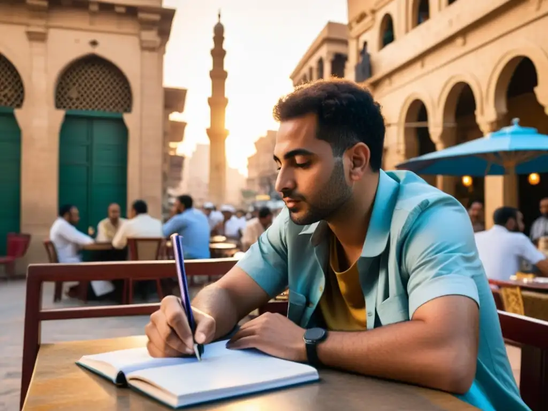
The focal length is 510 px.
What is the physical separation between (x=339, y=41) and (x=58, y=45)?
14.9m

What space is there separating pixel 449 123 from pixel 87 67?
9.15 meters

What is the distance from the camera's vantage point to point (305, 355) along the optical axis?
1.29 m

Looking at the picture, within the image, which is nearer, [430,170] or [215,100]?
[430,170]

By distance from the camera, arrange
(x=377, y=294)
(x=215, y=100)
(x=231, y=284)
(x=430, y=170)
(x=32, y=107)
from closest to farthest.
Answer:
(x=377, y=294) < (x=231, y=284) < (x=430, y=170) < (x=32, y=107) < (x=215, y=100)

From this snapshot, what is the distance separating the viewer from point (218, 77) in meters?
30.5

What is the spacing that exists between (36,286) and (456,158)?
717 centimetres

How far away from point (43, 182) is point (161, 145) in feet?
9.03

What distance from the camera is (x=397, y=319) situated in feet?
4.56

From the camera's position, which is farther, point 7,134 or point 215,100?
point 215,100

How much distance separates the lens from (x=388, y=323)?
1.38 m

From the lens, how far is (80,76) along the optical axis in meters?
12.0

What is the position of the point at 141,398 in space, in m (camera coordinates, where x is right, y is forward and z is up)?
(-0.28, 1.07, -0.41)

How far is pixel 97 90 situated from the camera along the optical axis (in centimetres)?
1207

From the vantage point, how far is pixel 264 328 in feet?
4.49

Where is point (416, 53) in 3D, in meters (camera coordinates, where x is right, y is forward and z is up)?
(3.90, 13.88, 4.16)

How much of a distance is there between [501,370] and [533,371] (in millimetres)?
239

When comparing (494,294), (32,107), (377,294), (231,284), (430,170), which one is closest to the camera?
(377,294)

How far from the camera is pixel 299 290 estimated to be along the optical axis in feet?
5.50

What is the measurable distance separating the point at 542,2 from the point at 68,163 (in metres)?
10.5

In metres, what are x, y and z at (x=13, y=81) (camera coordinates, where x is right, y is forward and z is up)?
(-5.92, 11.55, 2.83)

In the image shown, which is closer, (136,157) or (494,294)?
(494,294)

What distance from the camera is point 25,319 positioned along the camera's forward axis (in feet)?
6.03
